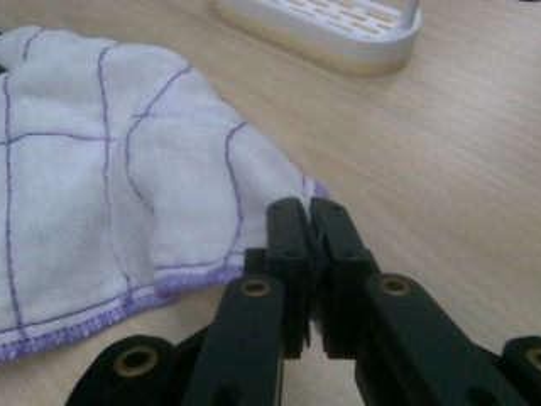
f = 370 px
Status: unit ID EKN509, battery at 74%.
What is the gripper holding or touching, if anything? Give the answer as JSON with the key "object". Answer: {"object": "corner of a white cloth with purple lines"}
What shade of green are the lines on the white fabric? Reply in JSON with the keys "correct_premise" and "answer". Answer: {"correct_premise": false, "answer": "The lines on the white fabric are purple, not green."}
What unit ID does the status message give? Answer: The unit ID is EKN509.
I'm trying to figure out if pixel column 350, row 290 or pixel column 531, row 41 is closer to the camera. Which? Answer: Pretty sure it's pixel column 350, row 290.
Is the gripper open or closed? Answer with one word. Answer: Closed
